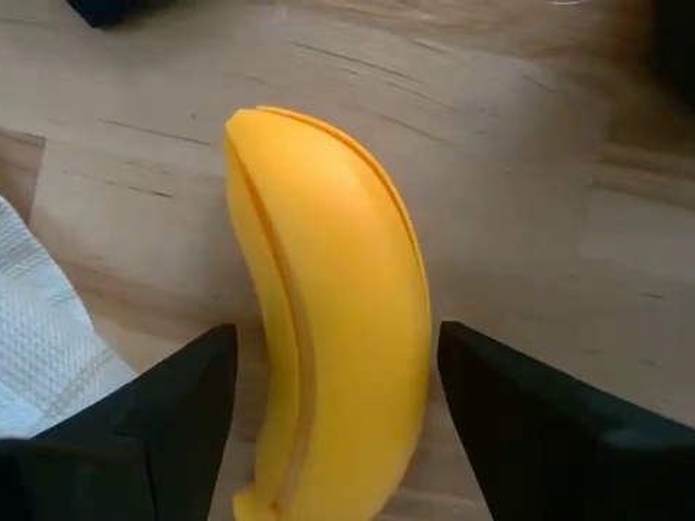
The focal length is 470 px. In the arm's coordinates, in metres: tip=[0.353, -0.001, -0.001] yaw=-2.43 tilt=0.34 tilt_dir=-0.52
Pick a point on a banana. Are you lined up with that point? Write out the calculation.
Banana: pixel (326, 313)
Spot straight below the gripper: (345, 342)
Offset right in the image ≈ -0.003 m
Offset up in the image ≈ 0.008 m
Image right, in the arm's axes = (cos(yaw), sin(yaw)) = (cos(-2.43), sin(-2.43)) = (-0.757, -0.653)
Image up, in the arm's axes = (-sin(yaw), cos(yaw)) = (0.653, -0.757)
Move = offset right × image right + offset up × image up = -0.003 × (-0.757, -0.653) + 0.008 × (0.653, -0.757) = (0.007, -0.004) m
New position = tip + move = (0.353, -0.001) + (0.007, -0.004) = (0.360, -0.005) m
Length of the move = √(0.007² + (-0.004)²) = 0.008 m
Lined up (within 0.02 m)? 0.008 < 0.02, so yes
